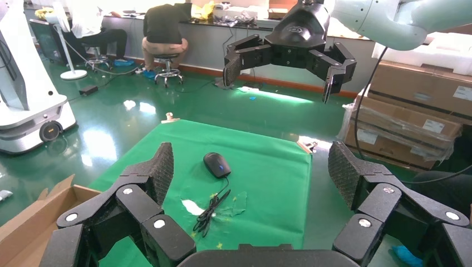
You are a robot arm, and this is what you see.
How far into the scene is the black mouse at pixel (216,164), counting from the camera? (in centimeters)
73.5
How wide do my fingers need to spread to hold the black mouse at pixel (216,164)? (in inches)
2.3
